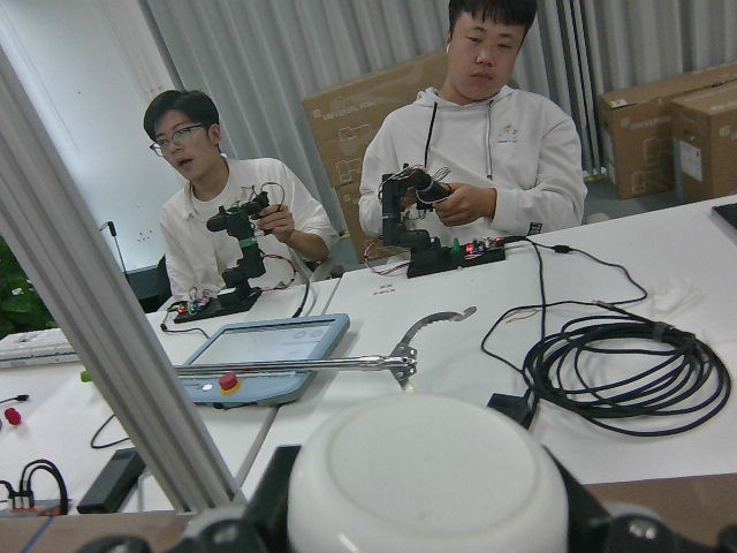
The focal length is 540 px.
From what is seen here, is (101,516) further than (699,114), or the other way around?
(699,114)

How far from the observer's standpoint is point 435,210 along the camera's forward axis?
1213 millimetres

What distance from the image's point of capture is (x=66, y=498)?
0.704 meters

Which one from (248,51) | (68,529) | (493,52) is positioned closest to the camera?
(68,529)

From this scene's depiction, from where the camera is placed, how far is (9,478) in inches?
34.06

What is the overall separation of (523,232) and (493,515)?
1210 mm

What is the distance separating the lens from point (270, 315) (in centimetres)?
111.4

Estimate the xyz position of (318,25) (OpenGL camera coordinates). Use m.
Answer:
(-0.295, 1.407, -3.005)

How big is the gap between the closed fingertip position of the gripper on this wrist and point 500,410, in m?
0.503

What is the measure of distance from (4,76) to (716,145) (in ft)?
8.158

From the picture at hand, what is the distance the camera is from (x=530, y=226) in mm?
1254

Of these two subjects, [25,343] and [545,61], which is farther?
[545,61]

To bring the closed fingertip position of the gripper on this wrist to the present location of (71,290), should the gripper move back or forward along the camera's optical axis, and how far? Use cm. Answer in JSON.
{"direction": "forward", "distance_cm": 26.0}

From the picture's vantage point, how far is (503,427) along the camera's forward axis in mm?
130

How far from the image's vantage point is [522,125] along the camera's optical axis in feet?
4.351

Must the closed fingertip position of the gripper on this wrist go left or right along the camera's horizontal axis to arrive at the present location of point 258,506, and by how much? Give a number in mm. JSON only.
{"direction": "left", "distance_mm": 37}

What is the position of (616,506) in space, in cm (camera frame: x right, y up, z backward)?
(19.8, -18.5, -43.1)

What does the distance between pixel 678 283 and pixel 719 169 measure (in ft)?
5.878

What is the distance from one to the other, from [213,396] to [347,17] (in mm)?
2669

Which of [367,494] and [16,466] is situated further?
[16,466]

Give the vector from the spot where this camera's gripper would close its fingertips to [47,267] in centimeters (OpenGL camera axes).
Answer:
(-26.2, 6.4, -25.4)

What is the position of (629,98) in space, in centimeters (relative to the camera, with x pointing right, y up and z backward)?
(129.4, 89.2, -267.8)

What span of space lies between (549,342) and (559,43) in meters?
2.611

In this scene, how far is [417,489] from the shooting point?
112 millimetres

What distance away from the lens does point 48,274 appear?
41.7cm

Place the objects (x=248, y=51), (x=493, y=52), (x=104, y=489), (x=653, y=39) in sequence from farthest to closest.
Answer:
1. (x=248, y=51)
2. (x=653, y=39)
3. (x=493, y=52)
4. (x=104, y=489)

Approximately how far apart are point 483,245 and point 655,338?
0.416 meters
